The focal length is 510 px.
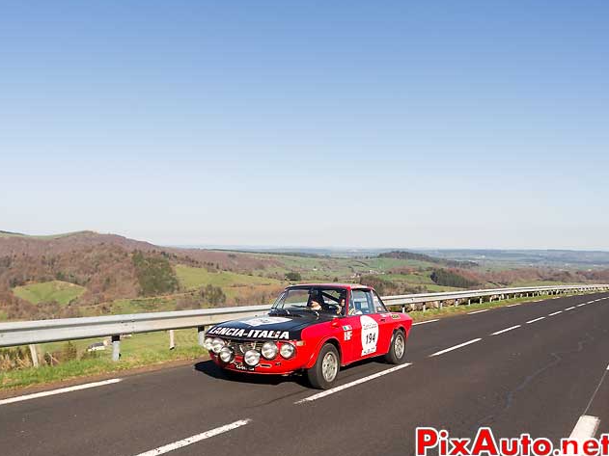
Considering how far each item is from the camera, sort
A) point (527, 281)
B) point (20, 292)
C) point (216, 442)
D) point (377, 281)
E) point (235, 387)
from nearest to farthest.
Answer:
point (216, 442) < point (235, 387) < point (20, 292) < point (377, 281) < point (527, 281)

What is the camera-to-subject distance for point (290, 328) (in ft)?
26.1

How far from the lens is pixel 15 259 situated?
1335 centimetres

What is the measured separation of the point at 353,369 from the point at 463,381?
197 cm

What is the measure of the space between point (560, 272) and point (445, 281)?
1544 inches

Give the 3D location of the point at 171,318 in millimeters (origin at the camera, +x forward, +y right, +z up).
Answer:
(10951, -2876, -1964)

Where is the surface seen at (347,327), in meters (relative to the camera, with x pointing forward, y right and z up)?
(8.79, 0.74, -1.70)

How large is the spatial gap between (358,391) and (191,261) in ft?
89.0

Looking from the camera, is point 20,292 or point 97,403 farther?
point 20,292

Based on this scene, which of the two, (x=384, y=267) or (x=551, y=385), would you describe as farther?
(x=384, y=267)

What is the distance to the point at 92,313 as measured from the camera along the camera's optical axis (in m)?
16.3

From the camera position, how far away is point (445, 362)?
11.1 m

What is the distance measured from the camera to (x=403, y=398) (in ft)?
24.9

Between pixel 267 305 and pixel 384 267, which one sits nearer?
pixel 267 305

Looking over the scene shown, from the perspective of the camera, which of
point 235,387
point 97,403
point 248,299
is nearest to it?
point 97,403

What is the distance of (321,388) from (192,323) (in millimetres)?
4576

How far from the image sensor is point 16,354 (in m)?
10.2

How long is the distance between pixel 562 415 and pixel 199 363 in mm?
6187

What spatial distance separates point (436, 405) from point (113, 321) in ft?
19.9

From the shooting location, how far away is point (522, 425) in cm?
646

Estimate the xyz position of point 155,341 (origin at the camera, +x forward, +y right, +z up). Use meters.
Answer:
(16.50, -4.84, -3.72)

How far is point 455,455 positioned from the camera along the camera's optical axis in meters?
5.38

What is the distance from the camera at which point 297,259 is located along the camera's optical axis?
46676 mm
